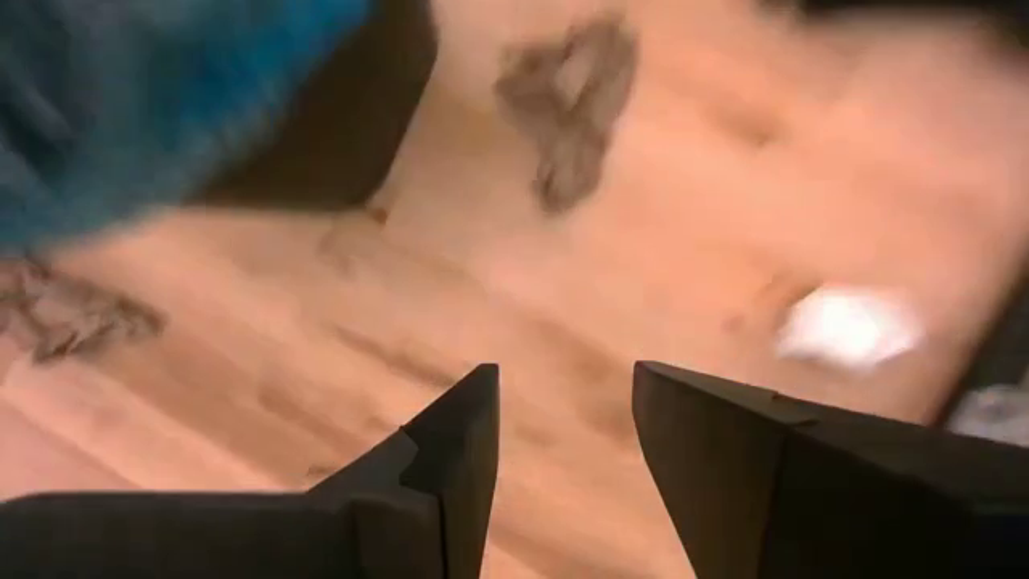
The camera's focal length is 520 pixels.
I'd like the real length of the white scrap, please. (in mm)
70 mm
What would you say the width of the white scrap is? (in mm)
42 mm
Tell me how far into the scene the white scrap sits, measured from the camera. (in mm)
263 mm
